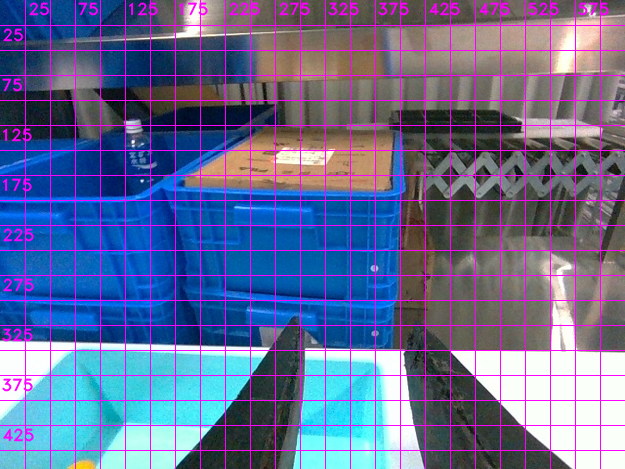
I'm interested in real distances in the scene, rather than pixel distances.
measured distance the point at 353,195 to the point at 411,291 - 53 cm.
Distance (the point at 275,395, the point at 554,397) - 49 cm.
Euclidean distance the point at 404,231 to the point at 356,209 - 45 cm.
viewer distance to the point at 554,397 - 45 cm.
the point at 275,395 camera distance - 7 cm.
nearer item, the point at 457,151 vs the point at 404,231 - The point at 404,231.
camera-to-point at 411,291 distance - 93 cm.
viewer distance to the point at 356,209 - 49 cm.
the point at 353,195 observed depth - 47 cm.
